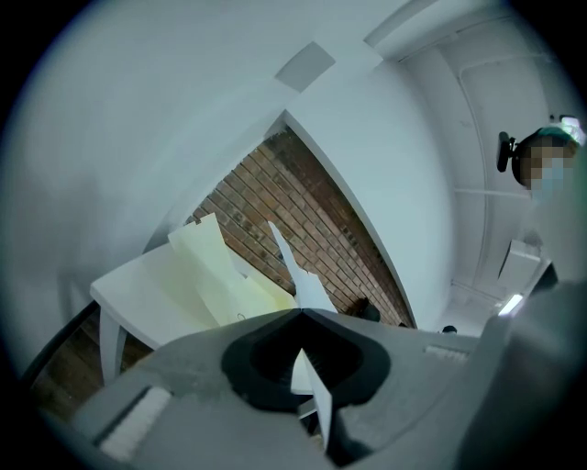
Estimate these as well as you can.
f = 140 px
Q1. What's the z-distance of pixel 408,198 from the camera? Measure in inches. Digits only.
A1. 31.8

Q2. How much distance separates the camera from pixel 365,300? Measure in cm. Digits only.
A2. 103.1

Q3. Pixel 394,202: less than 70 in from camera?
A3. yes

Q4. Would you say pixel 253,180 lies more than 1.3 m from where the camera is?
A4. no

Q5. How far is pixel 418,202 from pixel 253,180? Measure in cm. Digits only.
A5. 117.8

